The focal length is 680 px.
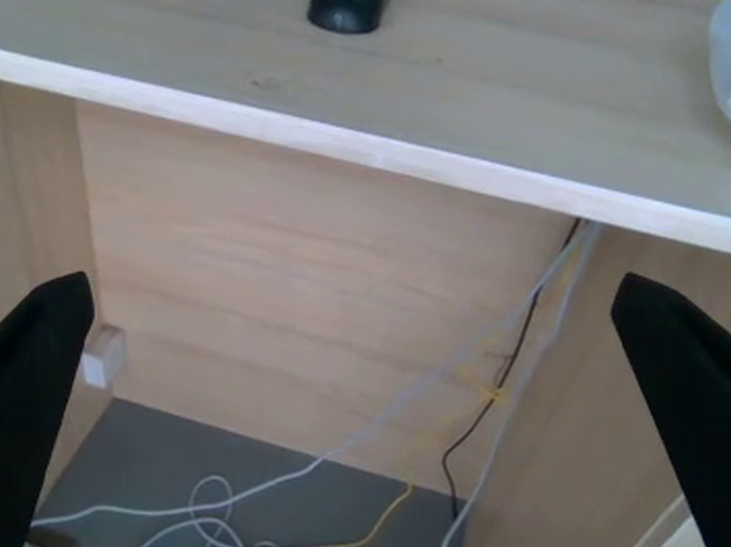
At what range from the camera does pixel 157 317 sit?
1104mm

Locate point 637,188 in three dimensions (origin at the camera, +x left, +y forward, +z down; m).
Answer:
(-0.124, 0.324, -0.039)

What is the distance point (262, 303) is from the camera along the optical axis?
41.11 inches

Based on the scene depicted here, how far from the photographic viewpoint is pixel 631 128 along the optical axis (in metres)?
0.381

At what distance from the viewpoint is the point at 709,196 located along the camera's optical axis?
0.333m

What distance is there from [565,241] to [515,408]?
280 mm

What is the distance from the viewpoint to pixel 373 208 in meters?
0.905

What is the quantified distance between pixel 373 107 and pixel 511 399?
77.9 centimetres

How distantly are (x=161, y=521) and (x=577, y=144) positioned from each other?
1.015m

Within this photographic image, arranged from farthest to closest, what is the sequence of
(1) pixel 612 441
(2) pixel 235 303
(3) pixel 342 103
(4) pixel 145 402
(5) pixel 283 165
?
1. (4) pixel 145 402
2. (2) pixel 235 303
3. (5) pixel 283 165
4. (1) pixel 612 441
5. (3) pixel 342 103

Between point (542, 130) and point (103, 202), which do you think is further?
point (103, 202)

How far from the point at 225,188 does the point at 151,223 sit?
0.471ft

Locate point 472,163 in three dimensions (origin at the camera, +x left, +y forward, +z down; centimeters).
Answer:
(-4.8, 32.1, -5.0)

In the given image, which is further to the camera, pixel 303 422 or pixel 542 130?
pixel 303 422

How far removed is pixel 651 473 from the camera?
548 mm

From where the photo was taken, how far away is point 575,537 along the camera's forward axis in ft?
2.207

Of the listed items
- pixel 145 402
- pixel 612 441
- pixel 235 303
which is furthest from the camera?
pixel 145 402

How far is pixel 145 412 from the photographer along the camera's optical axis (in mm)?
1254

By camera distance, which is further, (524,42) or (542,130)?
(524,42)

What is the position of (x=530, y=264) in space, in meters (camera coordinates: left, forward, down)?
(-0.215, 0.916, -0.010)

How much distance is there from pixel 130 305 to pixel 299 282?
31.0 centimetres

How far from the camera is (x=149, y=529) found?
1.098 metres

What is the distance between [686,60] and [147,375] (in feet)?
3.296
